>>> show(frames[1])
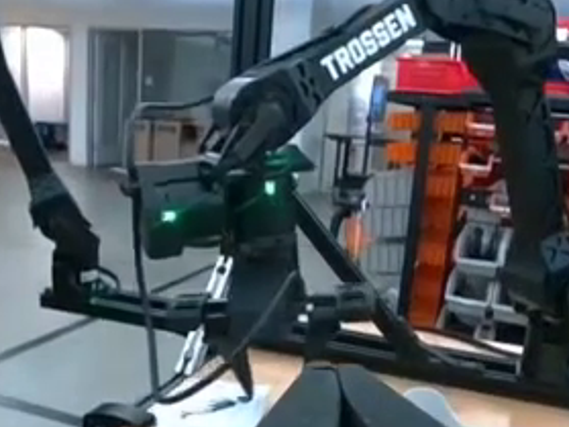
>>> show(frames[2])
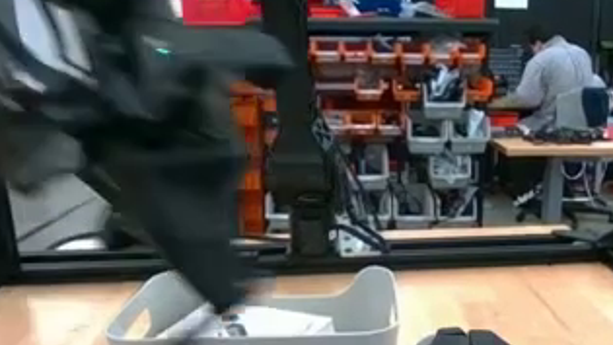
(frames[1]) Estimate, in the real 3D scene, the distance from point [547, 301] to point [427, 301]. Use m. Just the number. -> 1.77
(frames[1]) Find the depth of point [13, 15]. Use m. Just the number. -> 4.79
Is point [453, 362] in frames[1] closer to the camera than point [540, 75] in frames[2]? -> yes
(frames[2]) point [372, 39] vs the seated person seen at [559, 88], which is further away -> seated person seen at [559, 88]
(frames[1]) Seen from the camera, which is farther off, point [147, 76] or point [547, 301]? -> point [147, 76]
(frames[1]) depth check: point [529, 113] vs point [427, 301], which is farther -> point [427, 301]
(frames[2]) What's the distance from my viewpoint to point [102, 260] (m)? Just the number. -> 0.78
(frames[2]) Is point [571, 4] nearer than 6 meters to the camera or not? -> yes
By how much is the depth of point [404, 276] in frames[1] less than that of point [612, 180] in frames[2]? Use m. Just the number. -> 1.38
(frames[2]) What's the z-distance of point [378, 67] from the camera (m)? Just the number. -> 2.13
